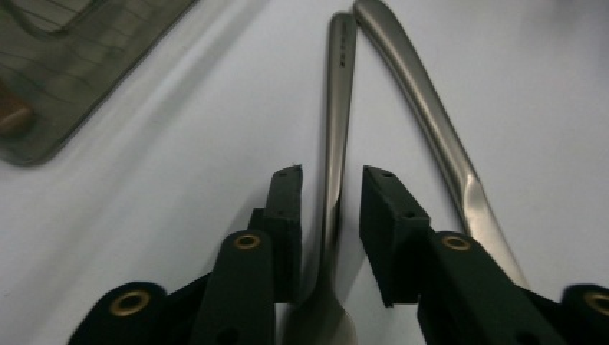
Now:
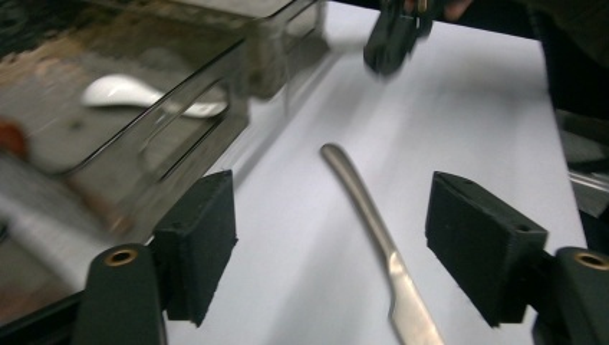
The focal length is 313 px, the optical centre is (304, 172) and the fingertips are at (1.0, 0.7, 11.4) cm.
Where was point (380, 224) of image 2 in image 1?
[451, 133]
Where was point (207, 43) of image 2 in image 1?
out of view
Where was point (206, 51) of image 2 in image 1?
out of view
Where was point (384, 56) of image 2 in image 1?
out of view
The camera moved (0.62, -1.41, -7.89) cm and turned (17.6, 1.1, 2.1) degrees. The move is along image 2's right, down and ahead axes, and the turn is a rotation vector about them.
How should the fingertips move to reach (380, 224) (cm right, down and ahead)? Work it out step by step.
Match in image 1: (451, 133)
Lens distortion: small
Without the rotation = (451, 133) rotated by (-17.6, -1.1, -2.1) degrees = (445, 225)
Parallax in x = 445 − 380 = 65 px
Pixels from centre = 445 − 304 = 141 px
Depth = (focal length × move right − pixels from centre × move ahead) / parallax = (313 × 0.62 − 141 × (-7.89)) / 65 = (194.06 − (-1112.49)) / 65 = 1306.55 / 65 = 20.1 cm
Right of the camera = (x − centre x) × depth / focal length = (380 − 304) × 20.1 / 313 = 4.9 cm
Down from the camera = (y − centre y) × depth / focal length = (224 − 172) × 20.1 / 313 = 3.3 cm
Offset = (right, down, depth) − fingertips = (4.9, 3.3, 20.1) − (1.0, 0.7, 11.4) = (3.9, 2.6, 8.7) cm
Would closing now pinch that exact spot? no
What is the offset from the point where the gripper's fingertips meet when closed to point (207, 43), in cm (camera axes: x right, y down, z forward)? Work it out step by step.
Match in image 1: out of view, so can't triangulate
Depth ≈ 27.1 cm
Right of the camera ≈ -8.5 cm
Down from the camera ≈ -11.3 cm
Offset = (right, down, depth) − fingertips = (-8.5, -11.3, 27.1) − (1.0, 0.7, 11.4) = (-9.5, -12.0, 15.7) cm
Would closing now pinch that exact spot? no
